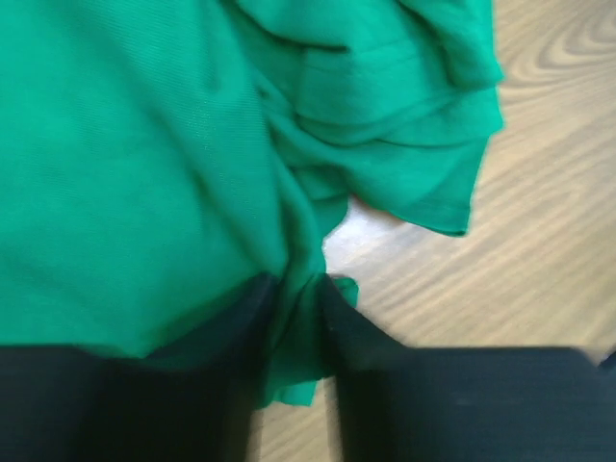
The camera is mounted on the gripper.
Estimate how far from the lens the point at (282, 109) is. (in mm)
129 mm
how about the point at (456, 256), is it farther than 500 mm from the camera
no
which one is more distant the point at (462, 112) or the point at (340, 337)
the point at (462, 112)
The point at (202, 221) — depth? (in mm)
137 mm
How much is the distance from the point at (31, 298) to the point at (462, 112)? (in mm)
160 mm
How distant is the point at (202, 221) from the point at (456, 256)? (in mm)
125 mm
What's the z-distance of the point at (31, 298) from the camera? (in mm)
124 mm
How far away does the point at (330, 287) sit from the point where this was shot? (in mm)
128 mm
